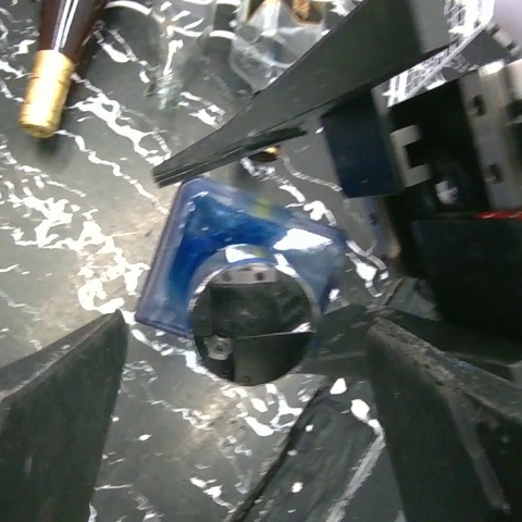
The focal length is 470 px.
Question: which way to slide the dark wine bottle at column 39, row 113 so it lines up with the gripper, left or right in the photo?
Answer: right

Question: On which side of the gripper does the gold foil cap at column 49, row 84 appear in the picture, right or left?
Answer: left

